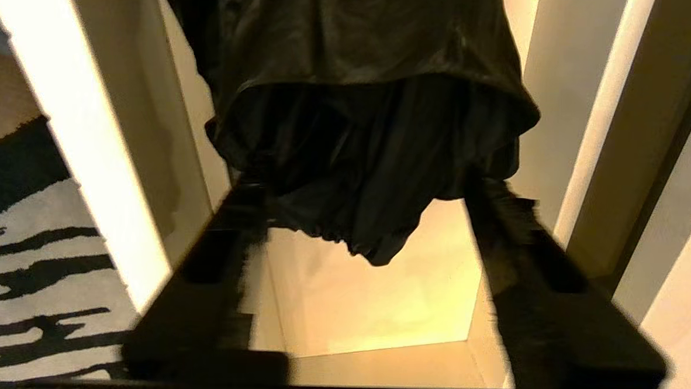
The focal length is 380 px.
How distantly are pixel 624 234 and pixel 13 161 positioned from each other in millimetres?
688

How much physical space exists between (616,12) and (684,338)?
0.15 m

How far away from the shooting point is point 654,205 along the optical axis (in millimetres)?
167

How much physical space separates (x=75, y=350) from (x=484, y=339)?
0.78 m

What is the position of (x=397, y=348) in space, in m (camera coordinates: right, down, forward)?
(0.049, 0.145, 0.358)

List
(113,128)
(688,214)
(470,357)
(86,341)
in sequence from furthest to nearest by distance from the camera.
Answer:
(86,341)
(470,357)
(688,214)
(113,128)

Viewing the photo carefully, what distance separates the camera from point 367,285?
320 millimetres

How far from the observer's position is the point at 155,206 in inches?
5.12

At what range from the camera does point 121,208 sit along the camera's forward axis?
0.397 ft

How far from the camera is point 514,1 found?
0.22 m

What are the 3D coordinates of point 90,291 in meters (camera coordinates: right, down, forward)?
(-0.453, 0.171, 0.656)

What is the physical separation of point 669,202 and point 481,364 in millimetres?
224

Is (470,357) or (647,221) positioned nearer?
(647,221)

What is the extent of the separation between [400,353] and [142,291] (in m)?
0.27

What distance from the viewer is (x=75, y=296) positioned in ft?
2.16

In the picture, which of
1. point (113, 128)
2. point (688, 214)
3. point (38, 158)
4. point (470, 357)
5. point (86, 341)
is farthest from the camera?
point (86, 341)

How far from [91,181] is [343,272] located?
0.22 m

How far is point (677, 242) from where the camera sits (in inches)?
6.16

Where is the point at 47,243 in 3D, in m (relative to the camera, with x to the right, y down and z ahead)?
(-0.481, 0.079, 0.593)

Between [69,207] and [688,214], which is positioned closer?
[688,214]

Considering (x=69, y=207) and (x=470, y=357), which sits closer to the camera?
(x=470, y=357)

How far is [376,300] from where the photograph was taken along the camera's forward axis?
0.33 metres

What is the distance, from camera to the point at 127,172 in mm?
116
